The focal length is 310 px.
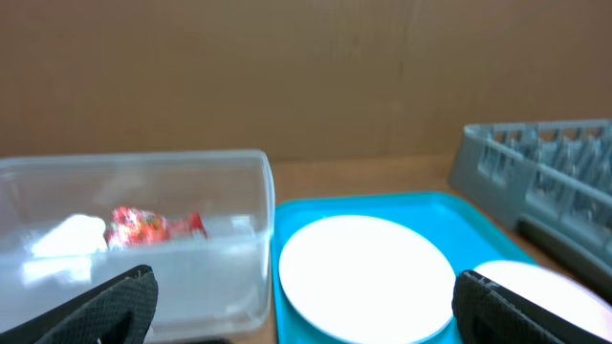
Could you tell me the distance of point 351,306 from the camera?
0.310 meters

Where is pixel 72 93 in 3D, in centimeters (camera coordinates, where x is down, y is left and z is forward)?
(-13.7, 40.2, 52.6)

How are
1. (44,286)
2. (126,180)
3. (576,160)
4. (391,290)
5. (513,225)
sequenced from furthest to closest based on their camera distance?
(576,160)
(513,225)
(126,180)
(391,290)
(44,286)

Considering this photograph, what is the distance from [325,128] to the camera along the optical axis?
2.057 feet

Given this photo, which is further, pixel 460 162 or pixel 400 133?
pixel 400 133

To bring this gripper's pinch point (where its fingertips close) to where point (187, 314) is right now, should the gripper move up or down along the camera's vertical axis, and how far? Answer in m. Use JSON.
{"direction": "down", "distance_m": 0.095}

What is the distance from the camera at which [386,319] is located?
29.5cm

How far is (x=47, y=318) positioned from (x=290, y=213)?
1.292 feet

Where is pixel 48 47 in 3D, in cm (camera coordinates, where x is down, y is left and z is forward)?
(-20.1, 41.4, 49.1)

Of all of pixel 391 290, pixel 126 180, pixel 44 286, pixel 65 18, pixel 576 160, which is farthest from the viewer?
pixel 576 160

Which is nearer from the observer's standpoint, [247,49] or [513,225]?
[513,225]

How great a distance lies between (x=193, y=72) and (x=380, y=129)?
0.376 metres

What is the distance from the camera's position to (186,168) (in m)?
0.396

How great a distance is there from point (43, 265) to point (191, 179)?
190 millimetres

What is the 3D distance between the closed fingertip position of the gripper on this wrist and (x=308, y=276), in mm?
256

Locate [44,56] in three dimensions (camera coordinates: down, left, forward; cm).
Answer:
(-18.8, 42.4, 49.7)

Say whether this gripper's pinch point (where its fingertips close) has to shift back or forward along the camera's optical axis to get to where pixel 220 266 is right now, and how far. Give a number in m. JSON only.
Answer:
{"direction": "forward", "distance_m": 0.164}

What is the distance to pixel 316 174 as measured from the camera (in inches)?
23.31

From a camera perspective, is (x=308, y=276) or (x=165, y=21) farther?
(x=165, y=21)

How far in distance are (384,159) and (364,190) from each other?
0.155m

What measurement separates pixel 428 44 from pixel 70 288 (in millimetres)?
639

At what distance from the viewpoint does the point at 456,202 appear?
0.480 metres

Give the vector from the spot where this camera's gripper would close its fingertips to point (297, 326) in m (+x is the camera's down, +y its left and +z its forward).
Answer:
(0.111, 0.008, 0.196)

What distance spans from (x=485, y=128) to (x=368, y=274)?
373 millimetres

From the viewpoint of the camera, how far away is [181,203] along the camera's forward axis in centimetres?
41.8

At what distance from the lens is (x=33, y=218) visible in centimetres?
39.0

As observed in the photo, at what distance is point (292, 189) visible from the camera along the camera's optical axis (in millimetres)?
535
